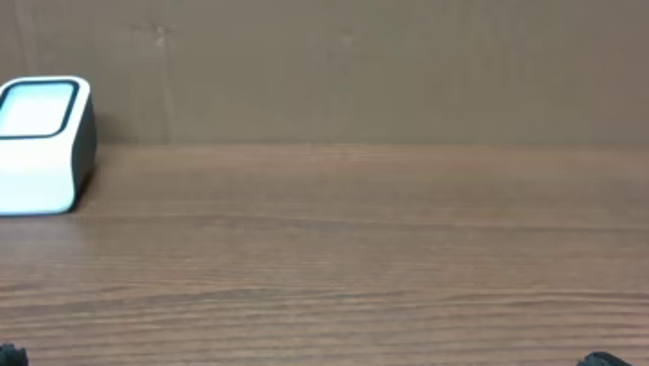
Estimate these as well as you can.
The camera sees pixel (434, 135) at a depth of 0.630 m.
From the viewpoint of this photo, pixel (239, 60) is 0.595 m away.
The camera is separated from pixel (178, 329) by 0.371 m.
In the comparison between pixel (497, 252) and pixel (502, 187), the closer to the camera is pixel (497, 252).
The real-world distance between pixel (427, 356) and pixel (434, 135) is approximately 0.322 m.
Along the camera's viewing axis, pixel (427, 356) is 0.354 m out.
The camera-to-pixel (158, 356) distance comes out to 0.350 m.
